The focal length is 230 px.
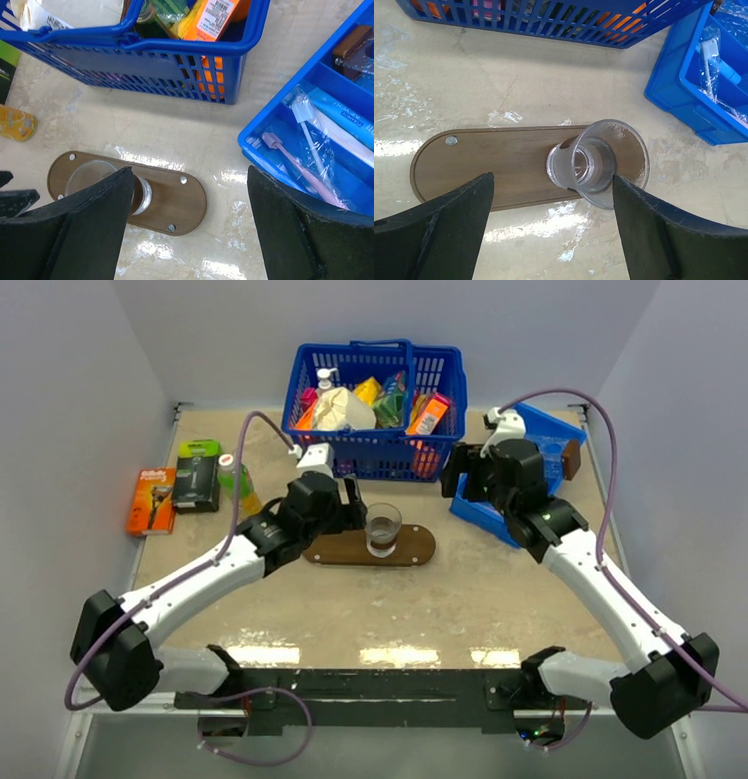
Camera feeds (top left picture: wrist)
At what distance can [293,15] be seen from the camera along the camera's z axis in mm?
428

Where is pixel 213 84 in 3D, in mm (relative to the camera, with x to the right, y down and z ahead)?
(31, -84, 329)

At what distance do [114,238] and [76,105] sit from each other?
452 millimetres

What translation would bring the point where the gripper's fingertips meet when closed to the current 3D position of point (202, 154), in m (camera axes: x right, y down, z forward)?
(0.021, 0.002, 0.253)

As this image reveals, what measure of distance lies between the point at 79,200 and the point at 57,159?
1.342 feet

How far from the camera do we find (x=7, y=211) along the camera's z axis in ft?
0.720

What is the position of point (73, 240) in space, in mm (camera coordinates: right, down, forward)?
(-38, 32, 74)

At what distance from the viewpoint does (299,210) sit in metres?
0.077

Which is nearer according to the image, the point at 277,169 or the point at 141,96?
the point at 277,169

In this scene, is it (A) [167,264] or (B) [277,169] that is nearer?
(B) [277,169]

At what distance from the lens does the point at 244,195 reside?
0.371 metres

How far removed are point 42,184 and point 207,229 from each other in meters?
0.345

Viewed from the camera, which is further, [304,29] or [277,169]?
[304,29]

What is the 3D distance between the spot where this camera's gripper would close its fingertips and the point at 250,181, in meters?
0.038

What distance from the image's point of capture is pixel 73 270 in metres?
0.075

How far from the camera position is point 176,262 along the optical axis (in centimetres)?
37.0

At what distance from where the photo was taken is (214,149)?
400mm

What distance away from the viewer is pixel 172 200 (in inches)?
14.52

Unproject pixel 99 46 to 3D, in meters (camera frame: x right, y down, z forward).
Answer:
(-0.106, -0.111, 0.262)

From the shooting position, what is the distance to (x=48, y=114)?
1.654ft

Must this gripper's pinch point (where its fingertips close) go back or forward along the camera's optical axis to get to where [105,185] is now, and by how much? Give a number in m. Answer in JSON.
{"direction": "back", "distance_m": 0.044}

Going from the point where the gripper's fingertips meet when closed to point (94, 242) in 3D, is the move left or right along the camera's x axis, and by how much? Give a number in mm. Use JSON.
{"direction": "left", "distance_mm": 37}

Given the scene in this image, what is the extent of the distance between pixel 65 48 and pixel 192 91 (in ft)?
0.628

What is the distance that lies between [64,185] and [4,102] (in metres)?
0.300

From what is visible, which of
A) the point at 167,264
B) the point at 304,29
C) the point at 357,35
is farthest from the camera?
the point at 304,29

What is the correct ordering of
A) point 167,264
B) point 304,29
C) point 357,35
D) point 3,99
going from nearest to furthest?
point 357,35
point 167,264
point 304,29
point 3,99

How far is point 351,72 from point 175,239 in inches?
14.63
